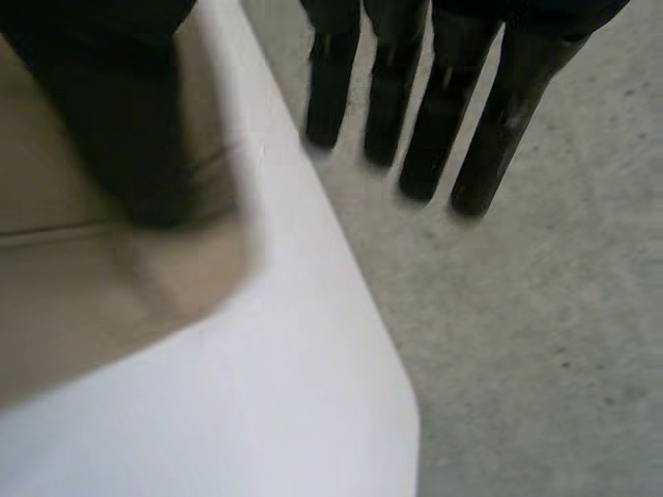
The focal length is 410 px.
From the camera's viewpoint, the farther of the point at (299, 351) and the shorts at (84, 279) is the point at (299, 351).
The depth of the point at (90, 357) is 16.1 cm.
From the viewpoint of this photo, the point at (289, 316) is 33.2 cm away.
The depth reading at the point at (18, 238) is 15.4 cm.
